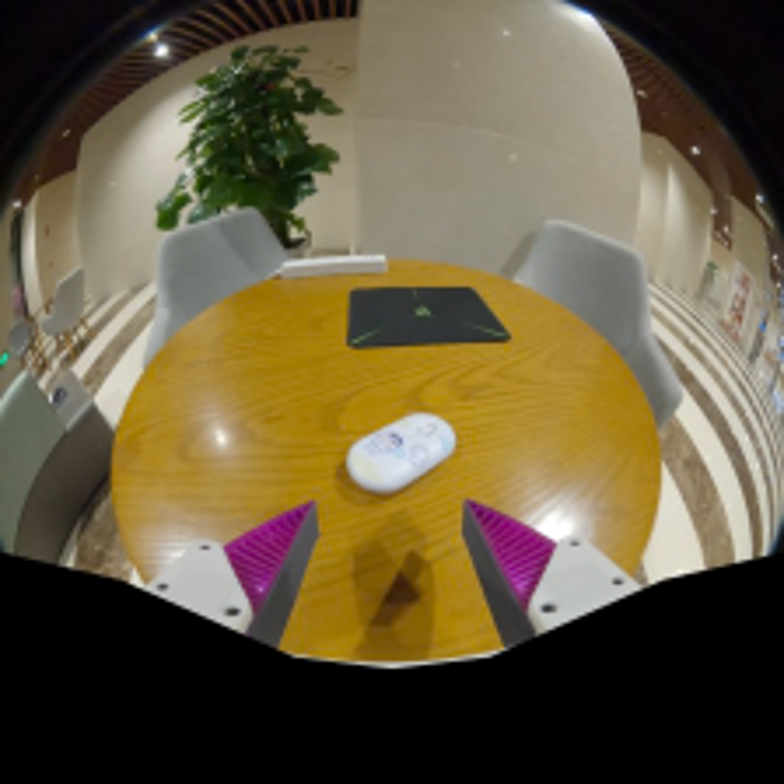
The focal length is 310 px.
With a gradient filter shading the lower part of the frame, which of the white mouse or the leafy green potted plant receives heavier shading?
the white mouse
Scanning the photo from top to bottom, which of the white mouse or the leafy green potted plant would you reach last?
the white mouse
Interpolating halfway from the leafy green potted plant toward the white mouse, is the new point to the left or right of where you started?
right
Shove the leafy green potted plant toward the white mouse: does it go right or left in this picture?
right
